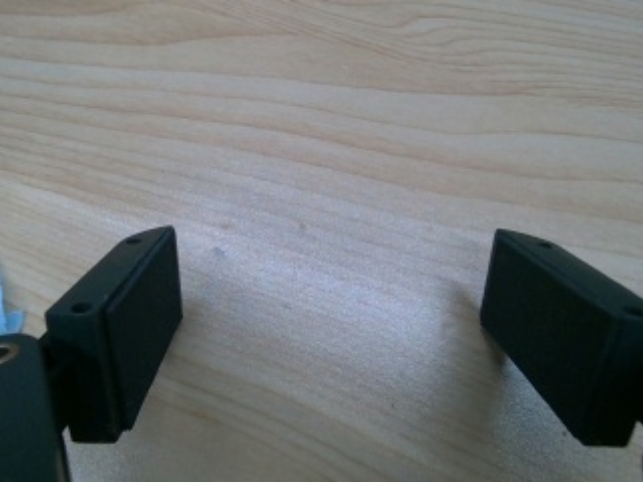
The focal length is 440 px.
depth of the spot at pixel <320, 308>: 0.102 meters
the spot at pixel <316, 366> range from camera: 0.095 meters
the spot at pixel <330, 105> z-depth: 0.133 meters
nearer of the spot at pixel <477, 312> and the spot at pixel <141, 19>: the spot at pixel <477, 312>
